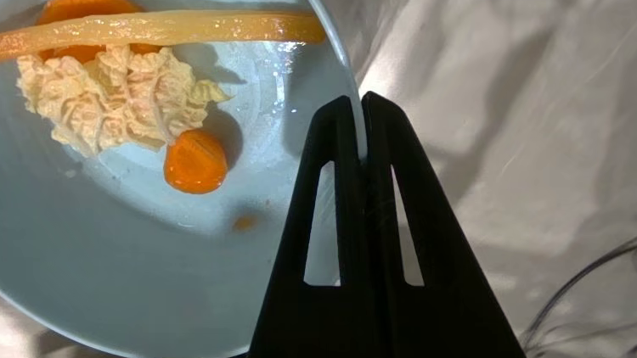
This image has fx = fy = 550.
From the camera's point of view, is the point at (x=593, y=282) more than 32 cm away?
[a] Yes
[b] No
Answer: [a]
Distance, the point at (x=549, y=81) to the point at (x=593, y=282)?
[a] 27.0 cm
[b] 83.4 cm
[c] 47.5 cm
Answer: [a]
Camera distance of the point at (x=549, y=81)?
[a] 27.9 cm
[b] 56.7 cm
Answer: [b]
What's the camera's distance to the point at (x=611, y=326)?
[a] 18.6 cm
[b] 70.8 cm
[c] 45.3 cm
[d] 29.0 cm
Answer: [b]
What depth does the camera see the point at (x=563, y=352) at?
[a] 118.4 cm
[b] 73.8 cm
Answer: [b]
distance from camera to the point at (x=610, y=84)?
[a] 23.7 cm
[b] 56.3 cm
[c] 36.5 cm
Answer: [b]
